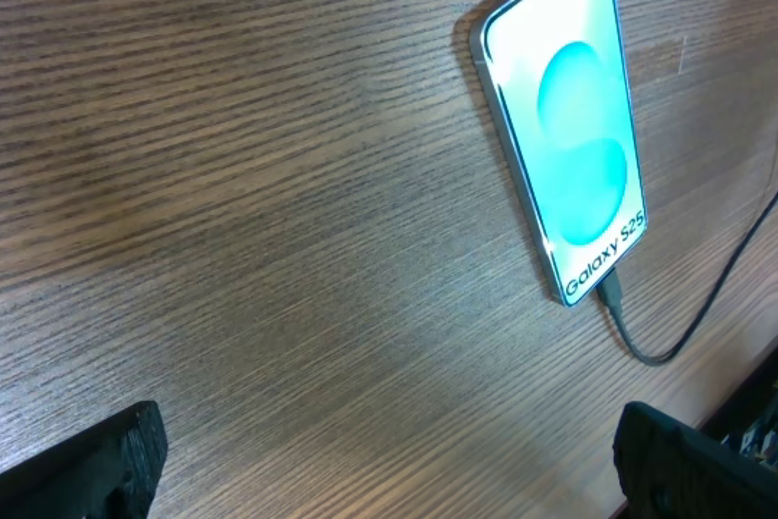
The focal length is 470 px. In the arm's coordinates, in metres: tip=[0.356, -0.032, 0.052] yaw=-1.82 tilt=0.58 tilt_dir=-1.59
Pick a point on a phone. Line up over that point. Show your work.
Phone: pixel (546, 42)
Going straight down, the gripper lands at: (279, 307)
Offset right in the image ≈ 0.103 m
Offset up in the image ≈ 0.084 m
Image right, in the arm's axes = (cos(yaw), sin(yaw)) = (cos(-1.82), sin(-1.82)) = (-0.247, -0.969)
Image up, in the arm's axes = (-sin(yaw), cos(yaw)) = (0.969, -0.247)
Move = offset right × image right + offset up × image up = 0.103 × (-0.247, -0.969) + 0.084 × (0.969, -0.247) = (0.056, -0.121) m
Target = tip + move = (0.356, -0.032) + (0.056, -0.121) = (0.412, -0.153) m
Length of the move = √(0.056² + (-0.121)²) = 0.133 m
Lined up already (within 0.02 m)? 0.133 ≥ 0.02, so no
